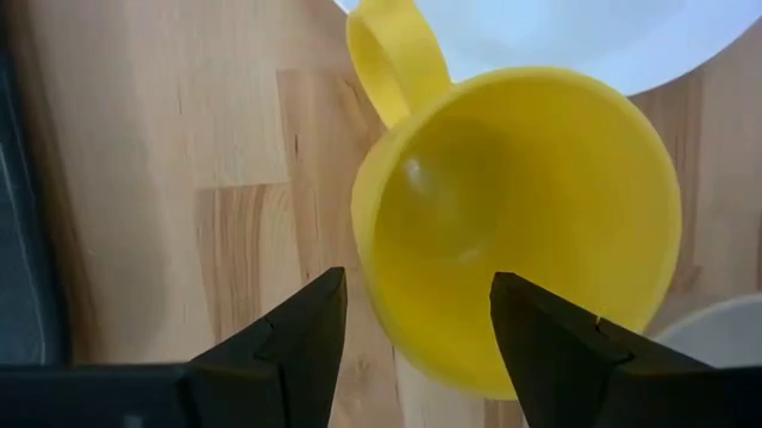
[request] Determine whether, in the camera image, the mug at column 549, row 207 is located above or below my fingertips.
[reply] above
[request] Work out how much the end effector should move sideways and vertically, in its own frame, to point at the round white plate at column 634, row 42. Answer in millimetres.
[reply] 116 right, then 73 up
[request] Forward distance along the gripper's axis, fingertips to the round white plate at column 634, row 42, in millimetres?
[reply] 116
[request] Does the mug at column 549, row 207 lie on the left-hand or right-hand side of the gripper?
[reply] right
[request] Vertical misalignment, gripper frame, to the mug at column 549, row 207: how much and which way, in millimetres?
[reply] 8 up
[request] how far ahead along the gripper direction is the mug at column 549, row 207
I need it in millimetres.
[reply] 45
